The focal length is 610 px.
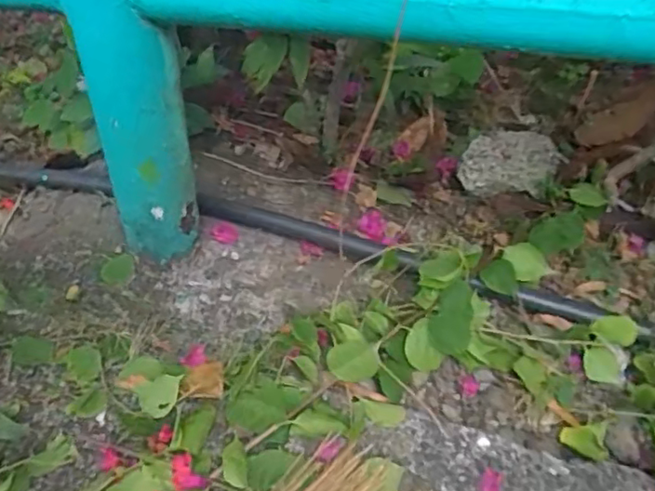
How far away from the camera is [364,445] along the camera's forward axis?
1.845 ft

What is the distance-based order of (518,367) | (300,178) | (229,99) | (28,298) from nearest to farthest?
(518,367), (28,298), (300,178), (229,99)

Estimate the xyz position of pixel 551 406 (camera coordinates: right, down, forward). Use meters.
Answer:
(0.239, 0.173, 0.649)

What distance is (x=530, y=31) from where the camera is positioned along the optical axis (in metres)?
0.408

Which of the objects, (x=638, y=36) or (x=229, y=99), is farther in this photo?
(x=229, y=99)

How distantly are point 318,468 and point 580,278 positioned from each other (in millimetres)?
440

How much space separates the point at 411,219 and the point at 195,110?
0.394 meters

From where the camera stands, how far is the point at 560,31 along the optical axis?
401 mm

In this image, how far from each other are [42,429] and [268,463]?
240 mm

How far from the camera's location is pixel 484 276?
727mm

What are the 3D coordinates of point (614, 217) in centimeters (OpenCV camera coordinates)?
(40.5, -4.0, 85.7)

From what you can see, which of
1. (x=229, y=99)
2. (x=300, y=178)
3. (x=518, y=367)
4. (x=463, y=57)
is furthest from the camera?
(x=229, y=99)

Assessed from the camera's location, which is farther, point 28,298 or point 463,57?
point 463,57

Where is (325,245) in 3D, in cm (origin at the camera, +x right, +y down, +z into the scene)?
(-0.3, 0.1, 78.0)

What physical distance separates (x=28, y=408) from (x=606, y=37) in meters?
0.627

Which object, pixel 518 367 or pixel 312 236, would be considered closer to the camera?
pixel 518 367

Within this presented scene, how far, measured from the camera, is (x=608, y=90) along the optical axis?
3.988 feet

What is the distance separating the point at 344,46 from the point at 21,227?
0.547 m

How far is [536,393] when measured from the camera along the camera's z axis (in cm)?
65.6

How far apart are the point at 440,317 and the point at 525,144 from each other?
0.359 m

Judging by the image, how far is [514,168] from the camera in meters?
0.858

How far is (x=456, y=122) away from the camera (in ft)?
3.479

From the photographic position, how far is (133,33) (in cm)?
52.9
